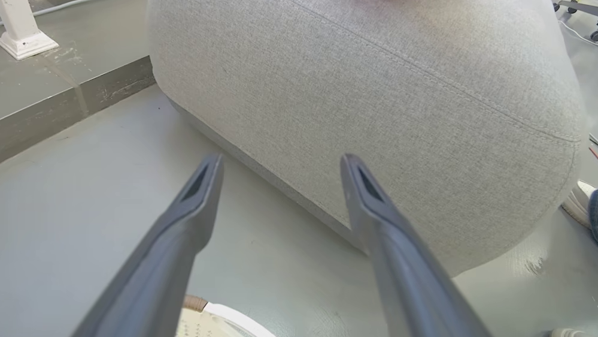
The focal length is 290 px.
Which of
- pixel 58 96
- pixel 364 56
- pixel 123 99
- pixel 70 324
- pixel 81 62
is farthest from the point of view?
pixel 123 99

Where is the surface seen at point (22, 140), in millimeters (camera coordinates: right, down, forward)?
(-433, -43, 406)

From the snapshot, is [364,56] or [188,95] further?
[188,95]

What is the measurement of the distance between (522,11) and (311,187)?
340mm

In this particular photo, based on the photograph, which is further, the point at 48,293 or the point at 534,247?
the point at 534,247

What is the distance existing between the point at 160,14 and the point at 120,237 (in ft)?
1.01

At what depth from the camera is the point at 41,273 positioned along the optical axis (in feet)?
1.11

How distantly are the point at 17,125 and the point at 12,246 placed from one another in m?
0.18

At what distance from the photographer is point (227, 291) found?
0.40 m

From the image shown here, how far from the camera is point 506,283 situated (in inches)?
21.80

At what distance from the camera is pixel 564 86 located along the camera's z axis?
0.29 m

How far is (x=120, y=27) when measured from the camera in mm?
560

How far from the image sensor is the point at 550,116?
0.26 m

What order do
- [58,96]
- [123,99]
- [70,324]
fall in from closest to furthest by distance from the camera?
[70,324], [58,96], [123,99]

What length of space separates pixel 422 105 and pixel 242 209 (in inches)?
12.60

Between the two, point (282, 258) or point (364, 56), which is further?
point (282, 258)

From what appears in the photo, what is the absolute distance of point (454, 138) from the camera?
0.886 feet

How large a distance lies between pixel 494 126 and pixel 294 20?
0.675 feet

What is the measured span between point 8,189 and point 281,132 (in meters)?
0.41

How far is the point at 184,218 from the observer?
0.08 m

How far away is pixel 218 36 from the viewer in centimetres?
31.5

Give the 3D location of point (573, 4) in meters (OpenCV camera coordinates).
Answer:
(2.036, -1.206, 2.135)

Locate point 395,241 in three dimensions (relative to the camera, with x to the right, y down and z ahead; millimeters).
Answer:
(24, 18, 76)
